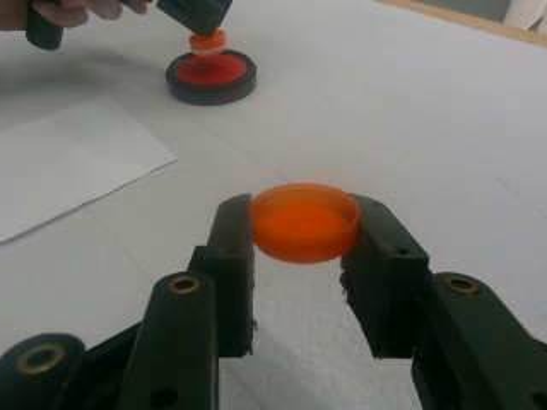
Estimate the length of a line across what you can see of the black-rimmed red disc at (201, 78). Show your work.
True size ~ 6.3 cm
Opposite edges: (168, 82), (255, 74)
Size in pixels = sqrt((255 - 168)**2 + (82 - 74)**2) = 87 px
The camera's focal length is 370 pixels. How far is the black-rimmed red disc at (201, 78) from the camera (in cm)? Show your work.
Distance from the camera = focal length * true size / size in pixels = 370 * 6.3 / 87 = 26.8 cm
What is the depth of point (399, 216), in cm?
19.1
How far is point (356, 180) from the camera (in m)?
0.210
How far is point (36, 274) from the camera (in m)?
0.167
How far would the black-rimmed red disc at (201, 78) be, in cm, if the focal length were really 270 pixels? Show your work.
Distance from the camera = focal length * true size / size in pixels = 270 * 6.3 / 87 = 19.6 cm
